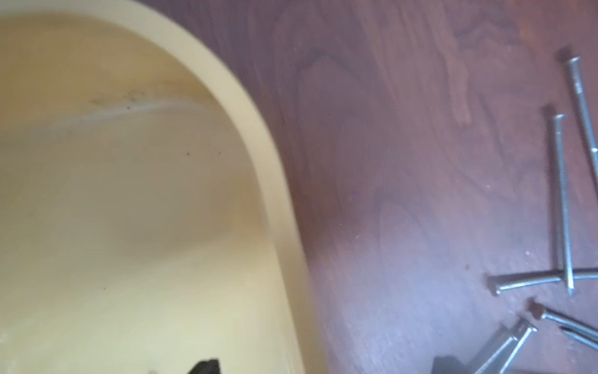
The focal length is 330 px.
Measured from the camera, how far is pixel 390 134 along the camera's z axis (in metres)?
0.137

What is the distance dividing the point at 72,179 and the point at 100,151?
1.7 cm

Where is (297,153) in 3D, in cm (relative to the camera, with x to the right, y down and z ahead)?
(0.0, -1.4, 14.2)

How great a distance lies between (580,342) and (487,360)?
0.045 meters

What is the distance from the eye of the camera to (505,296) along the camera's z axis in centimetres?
14.4

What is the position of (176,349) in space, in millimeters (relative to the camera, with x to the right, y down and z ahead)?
(-54, 69, 156)

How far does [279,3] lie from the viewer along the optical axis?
134 millimetres

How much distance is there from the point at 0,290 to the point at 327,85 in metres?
0.163

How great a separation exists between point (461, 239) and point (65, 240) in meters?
0.172

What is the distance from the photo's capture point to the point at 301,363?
0.151 m

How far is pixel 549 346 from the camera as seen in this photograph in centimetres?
14.6

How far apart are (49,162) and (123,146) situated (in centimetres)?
3.2

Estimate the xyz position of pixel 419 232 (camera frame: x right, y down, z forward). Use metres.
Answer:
(0.054, 0.019, 0.143)

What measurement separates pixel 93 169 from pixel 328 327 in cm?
11.9

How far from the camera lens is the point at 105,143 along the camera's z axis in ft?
0.468

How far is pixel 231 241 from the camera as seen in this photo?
147 millimetres

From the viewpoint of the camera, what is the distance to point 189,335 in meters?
0.154

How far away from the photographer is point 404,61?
133 mm
